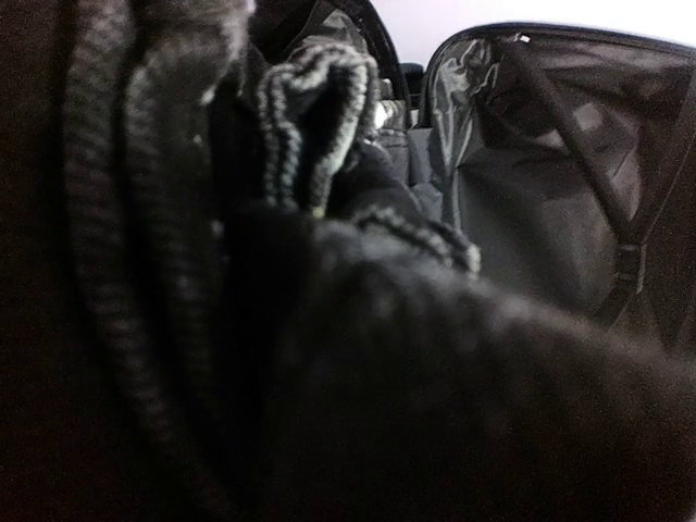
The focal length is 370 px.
- pixel (x=465, y=133) depth beyond pixel (x=546, y=90): 3.3 inches
- depth at pixel (x=649, y=135): 10.5 inches
- pixel (x=293, y=22) camera range: 8.3 inches
- distance from camera to pixel (x=634, y=190): 10.9 inches
- pixel (x=578, y=226) distance from viewpoint: 12.4 inches
- sensor-to-pixel (x=355, y=36) distance: 9.6 inches
